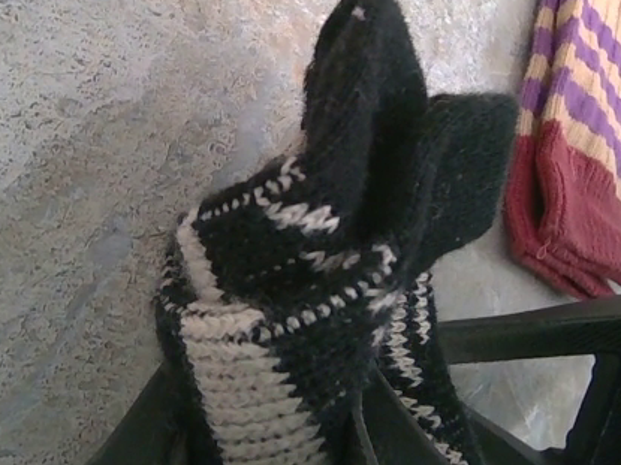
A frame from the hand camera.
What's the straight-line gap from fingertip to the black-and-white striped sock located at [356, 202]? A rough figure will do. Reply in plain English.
The separation between the fingertips and the black-and-white striped sock located at [356, 202] measures 2 inches.
